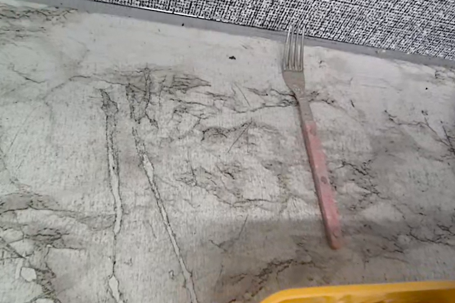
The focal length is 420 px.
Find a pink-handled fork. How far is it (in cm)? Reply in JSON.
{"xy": [294, 43], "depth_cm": 44.6}
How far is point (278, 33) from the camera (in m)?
0.457
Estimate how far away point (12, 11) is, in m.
0.386
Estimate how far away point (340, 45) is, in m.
0.473
